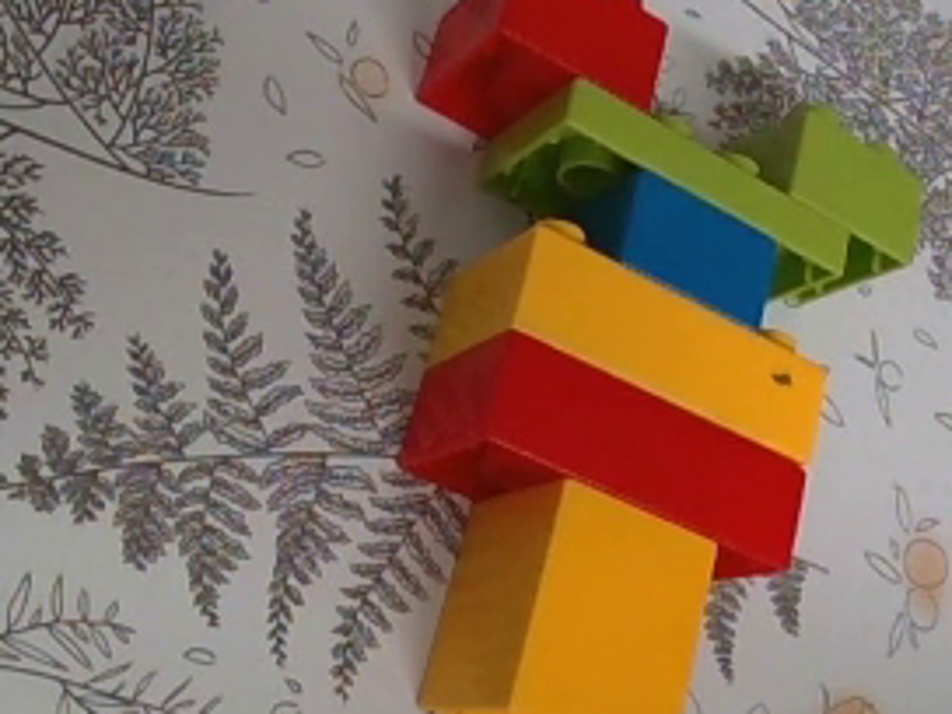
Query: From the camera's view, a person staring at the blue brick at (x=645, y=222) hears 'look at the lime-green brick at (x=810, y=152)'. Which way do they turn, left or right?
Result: Right
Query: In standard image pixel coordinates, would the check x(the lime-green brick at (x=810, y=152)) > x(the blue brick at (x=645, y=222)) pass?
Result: Yes
